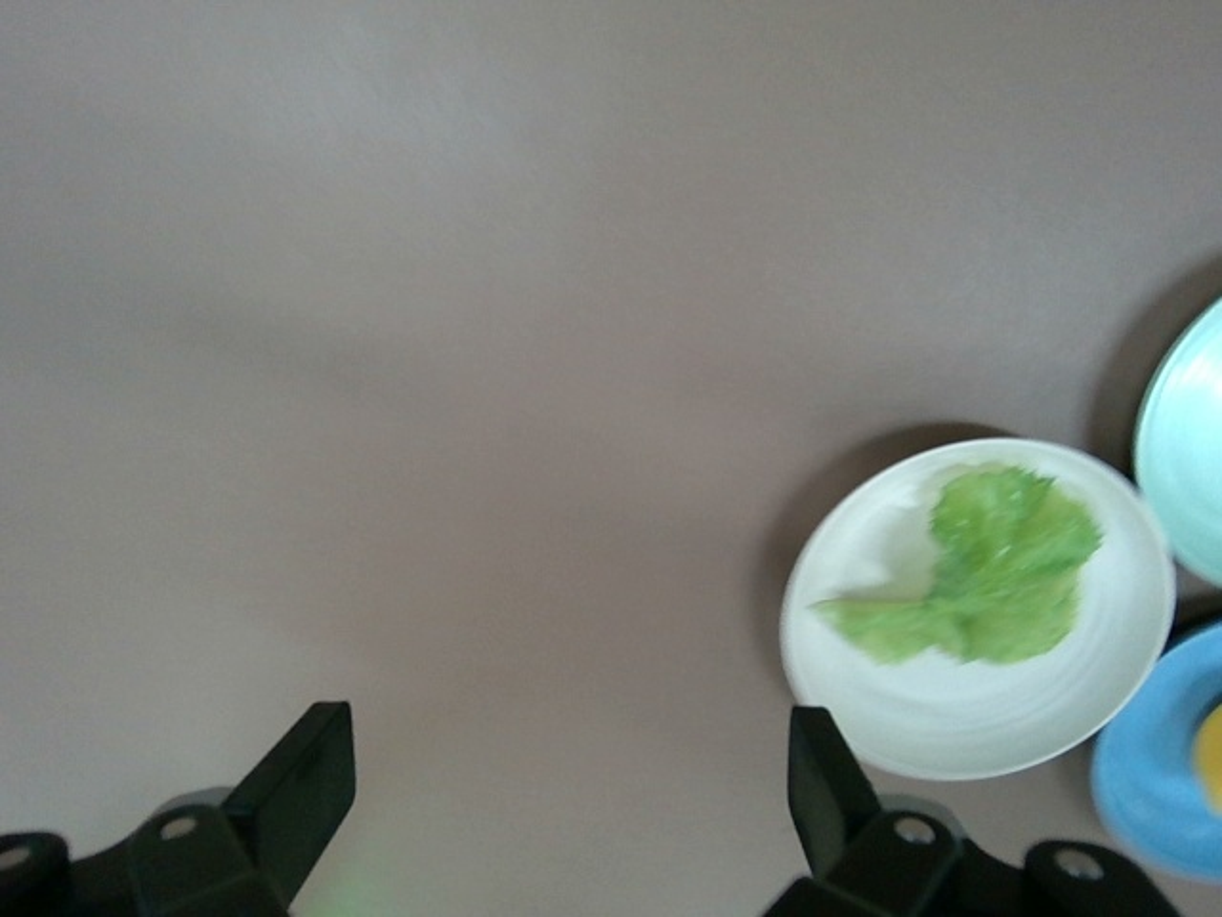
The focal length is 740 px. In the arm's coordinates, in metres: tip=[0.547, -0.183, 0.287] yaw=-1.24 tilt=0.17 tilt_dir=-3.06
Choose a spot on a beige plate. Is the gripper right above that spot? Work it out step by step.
Beige plate: at (915, 705)
Going straight down, the gripper lands at: (620, 446)
Gap right in the picture ≈ 0.189 m
Gap up in the picture ≈ -0.175 m
Picture right, in the arm's axes = (cos(yaw), sin(yaw)) = (cos(-1.24), sin(-1.24)) = (0.325, -0.946)
Picture up, in the arm's axes = (-sin(yaw), cos(yaw)) = (0.946, 0.325)
Move = gap right × picture right + gap up × picture up = 0.189 × (0.325, -0.946) + (-0.175) × (0.946, 0.325) = (-0.104, -0.236) m
Target = tip + move = (0.547, -0.183) + (-0.104, -0.236) = (0.443, -0.419) m
Distance to move = √((-0.104)² + (-0.236)²) = 0.258 m
Lined up (within 0.02 m)? 0.258 ≥ 0.02, so no
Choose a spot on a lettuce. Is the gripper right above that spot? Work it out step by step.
Lettuce: at (974, 574)
Going straight down, the gripper lands at: (620, 446)
Gap right in the picture ≈ 0.212 m
Gap up in the picture ≈ -0.077 m
Picture right, in the arm's axes = (cos(yaw), sin(yaw)) = (cos(-1.24), sin(-1.24)) = (0.325, -0.946)
Picture up, in the arm's axes = (-sin(yaw), cos(yaw)) = (0.946, 0.325)
Move = gap right × picture right + gap up × picture up = 0.212 × (0.325, -0.946) + (-0.077) × (0.946, 0.325) = (-0.004, -0.226) m
Target = tip + move = (0.547, -0.183) + (-0.004, -0.226) = (0.543, -0.409) m
Distance to move = √((-0.004)² + (-0.226)²) = 0.226 m
Lined up (within 0.02 m)? 0.226 ≥ 0.02, so no
